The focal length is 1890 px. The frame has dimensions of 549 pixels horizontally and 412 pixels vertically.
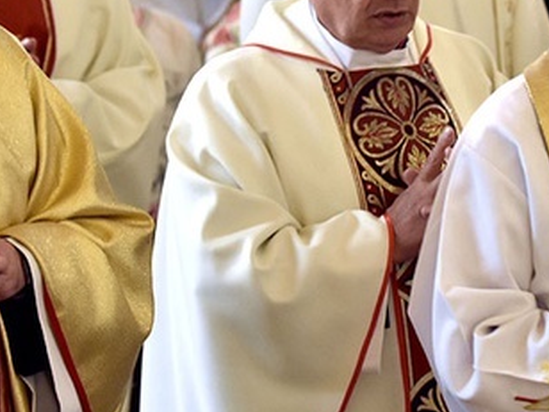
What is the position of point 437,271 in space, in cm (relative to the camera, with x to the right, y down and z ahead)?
(32, 13, 367)

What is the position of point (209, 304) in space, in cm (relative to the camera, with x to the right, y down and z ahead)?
(-14, 21, 415)

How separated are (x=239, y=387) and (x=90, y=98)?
120cm

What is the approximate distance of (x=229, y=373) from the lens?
13.8ft

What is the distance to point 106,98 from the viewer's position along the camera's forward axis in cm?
518

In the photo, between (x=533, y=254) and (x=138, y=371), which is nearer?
(x=533, y=254)

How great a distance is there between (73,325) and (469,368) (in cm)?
79

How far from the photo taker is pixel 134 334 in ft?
12.8

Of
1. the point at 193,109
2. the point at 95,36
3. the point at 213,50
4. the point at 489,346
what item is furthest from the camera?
the point at 213,50

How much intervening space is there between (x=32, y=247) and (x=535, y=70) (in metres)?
1.06

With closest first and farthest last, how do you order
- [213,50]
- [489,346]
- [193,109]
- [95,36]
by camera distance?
[489,346], [193,109], [95,36], [213,50]

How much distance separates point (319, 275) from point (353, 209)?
0.77 ft

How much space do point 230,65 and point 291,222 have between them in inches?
16.2

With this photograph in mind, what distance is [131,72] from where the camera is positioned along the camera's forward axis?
5.27 metres

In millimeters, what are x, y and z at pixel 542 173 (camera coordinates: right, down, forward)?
(522, -62, 3669)

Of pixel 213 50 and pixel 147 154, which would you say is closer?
pixel 147 154

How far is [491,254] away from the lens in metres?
3.63

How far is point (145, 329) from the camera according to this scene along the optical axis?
3.94m

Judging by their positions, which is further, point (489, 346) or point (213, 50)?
point (213, 50)

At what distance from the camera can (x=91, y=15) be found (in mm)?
5229

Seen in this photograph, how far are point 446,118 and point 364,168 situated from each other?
0.80ft

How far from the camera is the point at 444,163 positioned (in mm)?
4059

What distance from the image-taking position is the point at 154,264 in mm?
4522
